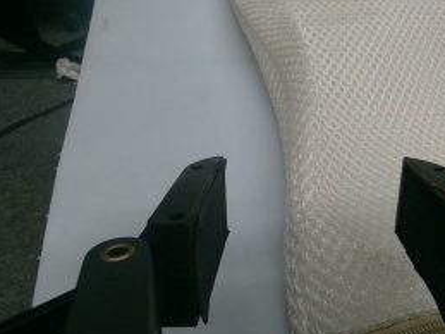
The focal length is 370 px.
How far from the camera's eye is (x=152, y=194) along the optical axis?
0.497ft

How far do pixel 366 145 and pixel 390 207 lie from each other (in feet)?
0.11

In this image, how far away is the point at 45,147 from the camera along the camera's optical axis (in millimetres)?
1084

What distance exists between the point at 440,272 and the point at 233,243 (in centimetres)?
7.6

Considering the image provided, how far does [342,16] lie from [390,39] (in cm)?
3.1

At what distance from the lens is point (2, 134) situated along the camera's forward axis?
1.10 metres

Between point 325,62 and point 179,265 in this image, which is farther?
point 325,62

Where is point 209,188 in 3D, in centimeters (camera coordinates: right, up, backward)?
(-0.3, -0.5, -8.8)

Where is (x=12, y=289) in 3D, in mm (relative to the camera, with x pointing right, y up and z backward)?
(-433, -258, -851)

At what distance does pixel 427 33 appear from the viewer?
8.18 inches

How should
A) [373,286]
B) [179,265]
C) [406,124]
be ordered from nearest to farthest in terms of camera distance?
1. [179,265]
2. [373,286]
3. [406,124]

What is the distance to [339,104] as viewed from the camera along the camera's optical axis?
0.18 meters

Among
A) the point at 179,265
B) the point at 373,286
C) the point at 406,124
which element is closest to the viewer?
the point at 179,265

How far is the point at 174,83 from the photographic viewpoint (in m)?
0.19

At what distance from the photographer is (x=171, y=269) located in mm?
75

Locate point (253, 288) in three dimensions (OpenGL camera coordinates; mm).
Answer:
(11, -41, -127)

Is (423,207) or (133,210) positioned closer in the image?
(423,207)

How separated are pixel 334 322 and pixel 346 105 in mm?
105

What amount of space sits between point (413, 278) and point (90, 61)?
0.599 ft

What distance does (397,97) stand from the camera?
0.18 meters

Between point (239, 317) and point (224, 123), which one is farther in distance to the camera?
point (224, 123)

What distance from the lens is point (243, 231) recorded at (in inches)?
5.51

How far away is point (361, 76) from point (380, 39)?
3.5 cm
